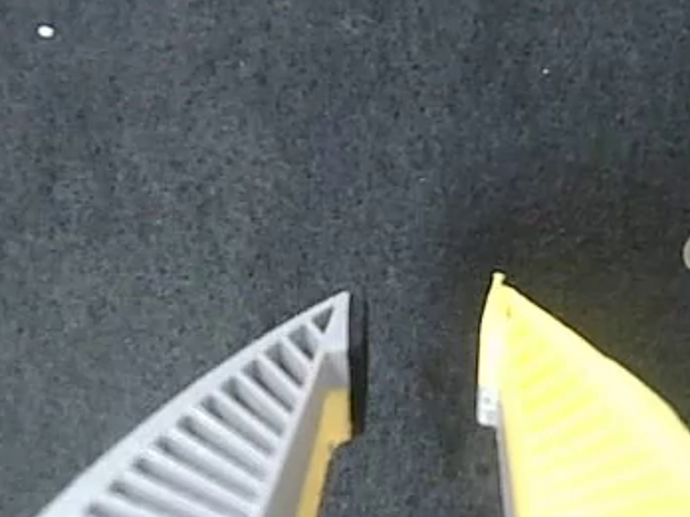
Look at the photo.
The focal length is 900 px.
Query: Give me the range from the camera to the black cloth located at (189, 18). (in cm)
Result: The camera is 14.1 cm from the black cloth located at (189, 18).
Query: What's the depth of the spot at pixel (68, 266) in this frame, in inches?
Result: 6.0 in.
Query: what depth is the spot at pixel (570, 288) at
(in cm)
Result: Somewhere near 13.9 cm.
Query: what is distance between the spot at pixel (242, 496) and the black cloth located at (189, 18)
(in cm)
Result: approx 8.0 cm
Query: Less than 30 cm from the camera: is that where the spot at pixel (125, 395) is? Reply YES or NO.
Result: YES
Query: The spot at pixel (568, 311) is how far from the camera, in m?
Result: I'd estimate 0.140 m.
